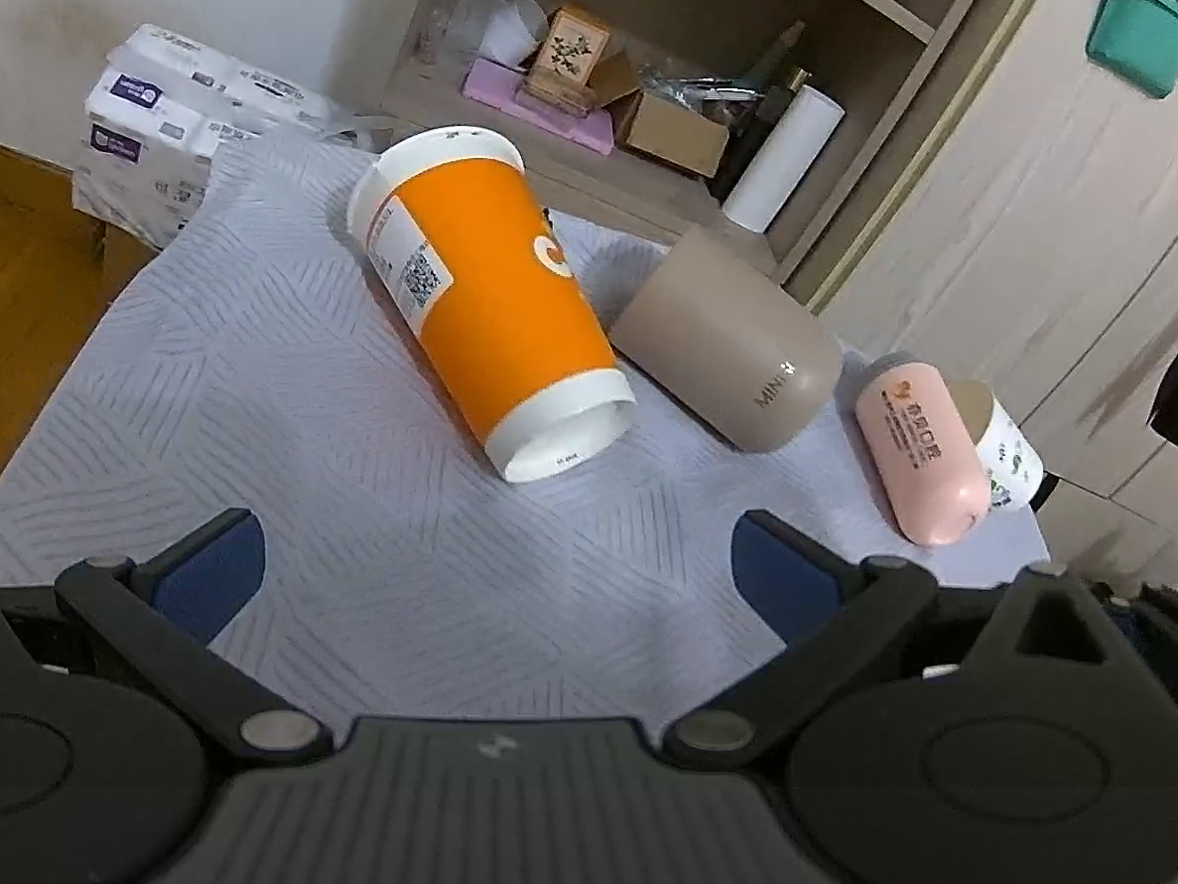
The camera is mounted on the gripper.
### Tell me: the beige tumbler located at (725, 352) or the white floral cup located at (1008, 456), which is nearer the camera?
beige tumbler

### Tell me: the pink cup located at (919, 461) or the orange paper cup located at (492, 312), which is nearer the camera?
orange paper cup

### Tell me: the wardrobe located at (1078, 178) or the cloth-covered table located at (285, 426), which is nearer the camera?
cloth-covered table

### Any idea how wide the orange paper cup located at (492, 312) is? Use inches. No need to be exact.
3

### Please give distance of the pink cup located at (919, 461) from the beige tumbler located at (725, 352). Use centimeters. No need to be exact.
15

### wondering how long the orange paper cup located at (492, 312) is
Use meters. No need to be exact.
0.16

